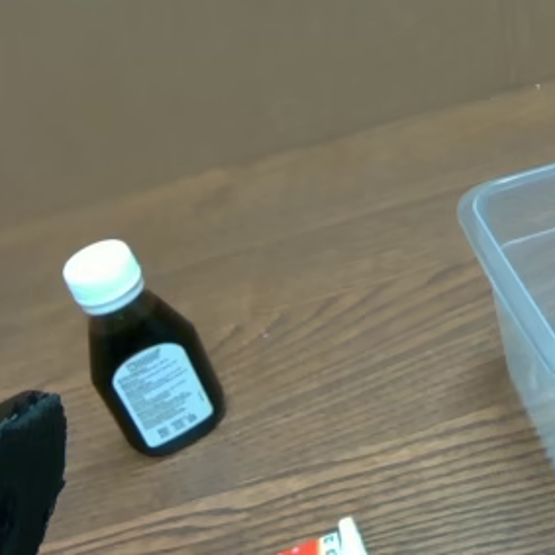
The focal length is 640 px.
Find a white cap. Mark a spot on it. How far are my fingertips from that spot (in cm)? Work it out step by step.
Where the fingertips would meet: at (361, 429), depth ≈ 9.5 cm
White cap: at (100, 269), depth ≈ 27.6 cm
Ahead = object depth - fingertip depth = 27.6 - 9.5 = 18.1 cm
Right of the fingertips ≈ -11.5 cm
Down from the fingertips ≈ -0.5 cm
Total distance = √(ahead² + right² + down²) = √(18.1² + (-11.5)² + (-0.5)²) = 21.5 cm
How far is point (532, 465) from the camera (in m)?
0.27
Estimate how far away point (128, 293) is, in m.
0.28
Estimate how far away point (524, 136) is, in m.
0.53
